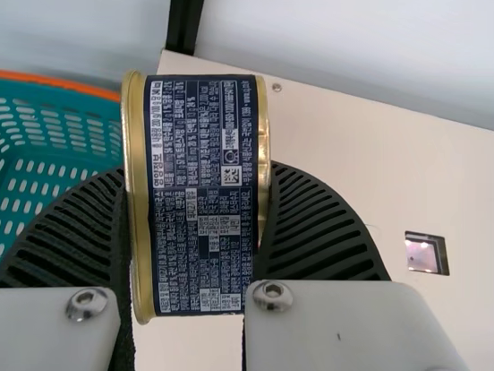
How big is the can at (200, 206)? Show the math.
Actual size ≈ 8.2 cm
Edges: (192, 75), (207, 314)
Size in pixels = √((207 - 192)² + (314 - 75)²) = 239 px
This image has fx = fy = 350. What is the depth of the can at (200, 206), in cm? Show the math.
Depth = focal length · actual size / size in pixels = 350 · 8.2 / 239 = 12.0 cm
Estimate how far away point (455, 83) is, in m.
0.55
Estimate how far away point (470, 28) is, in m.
0.46
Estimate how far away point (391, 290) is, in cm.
6.8
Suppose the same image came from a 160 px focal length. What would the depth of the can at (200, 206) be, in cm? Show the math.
Depth = focal length · actual size / size in pixels = 160 · 8.2 / 239 = 5.5 cm
